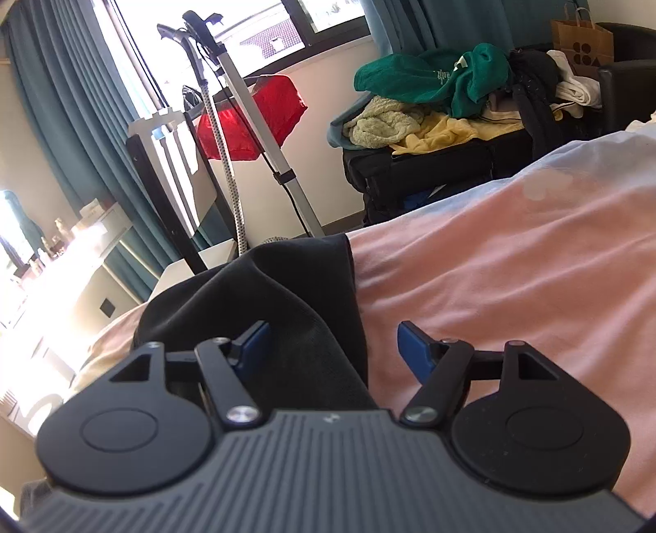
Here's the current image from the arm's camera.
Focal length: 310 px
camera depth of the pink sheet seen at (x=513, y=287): 7.8 inches
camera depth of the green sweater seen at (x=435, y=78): 38.9 inches
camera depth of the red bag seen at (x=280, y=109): 37.4 inches
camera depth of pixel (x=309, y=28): 45.9 inches
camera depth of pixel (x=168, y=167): 27.7 inches
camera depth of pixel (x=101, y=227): 46.2 inches
